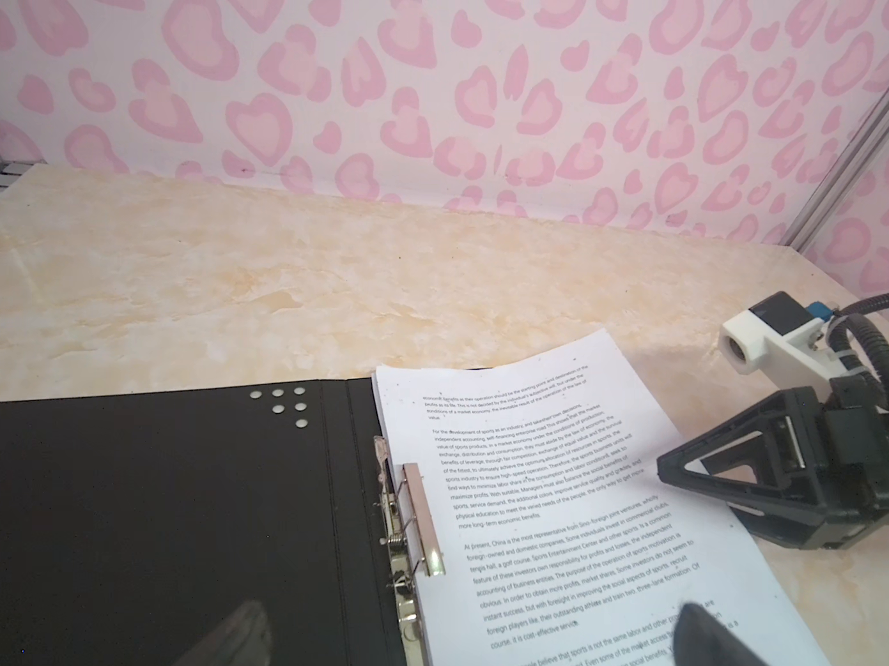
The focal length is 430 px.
1. Left/right offset of the folder with respect to the end effector (cm)? Reply in plain English.
For the folder: 20.2cm left.
2. How deep is the folder relative to the fingertips, in the gripper's pointing direction (cm)? Reply in plain English.
It's 11.1cm.
